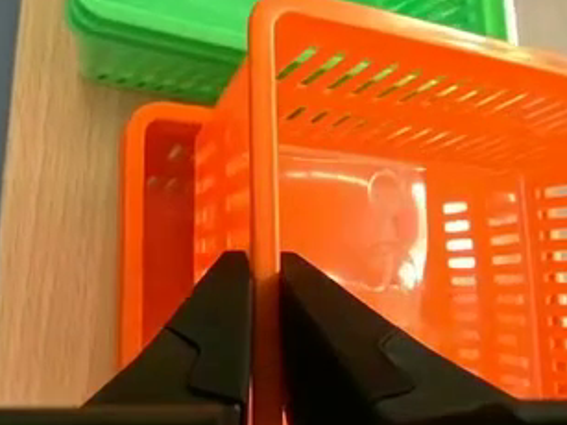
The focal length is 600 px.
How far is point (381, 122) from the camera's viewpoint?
166 millimetres

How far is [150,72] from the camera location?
0.199 meters

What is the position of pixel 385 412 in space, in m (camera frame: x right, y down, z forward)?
(0.010, 0.019, 0.060)

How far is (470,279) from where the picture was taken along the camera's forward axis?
0.195 metres

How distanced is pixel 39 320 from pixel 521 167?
0.165 meters

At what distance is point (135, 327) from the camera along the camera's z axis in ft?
0.590

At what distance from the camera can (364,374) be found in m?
0.067

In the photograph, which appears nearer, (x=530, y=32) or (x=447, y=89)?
(x=447, y=89)

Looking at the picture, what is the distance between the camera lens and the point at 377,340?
75 millimetres

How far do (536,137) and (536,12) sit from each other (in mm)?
1770

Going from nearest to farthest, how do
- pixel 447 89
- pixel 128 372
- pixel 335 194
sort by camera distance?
pixel 128 372 → pixel 447 89 → pixel 335 194

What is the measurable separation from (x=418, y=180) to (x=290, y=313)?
11.3 cm

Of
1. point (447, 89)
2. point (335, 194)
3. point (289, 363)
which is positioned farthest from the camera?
point (335, 194)

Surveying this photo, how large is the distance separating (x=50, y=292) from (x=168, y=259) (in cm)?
4.3

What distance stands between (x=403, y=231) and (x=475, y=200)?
3.0 cm

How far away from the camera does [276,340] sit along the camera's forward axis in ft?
0.316

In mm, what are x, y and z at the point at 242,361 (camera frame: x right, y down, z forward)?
(-5, 17, 68)

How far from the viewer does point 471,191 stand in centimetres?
20.0

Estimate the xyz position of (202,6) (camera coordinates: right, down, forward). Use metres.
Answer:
(-0.033, -0.083, 0.236)

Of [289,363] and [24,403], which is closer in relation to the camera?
[289,363]

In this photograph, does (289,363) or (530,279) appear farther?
(530,279)

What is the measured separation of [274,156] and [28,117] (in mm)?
136

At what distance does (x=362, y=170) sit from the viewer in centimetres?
18.3
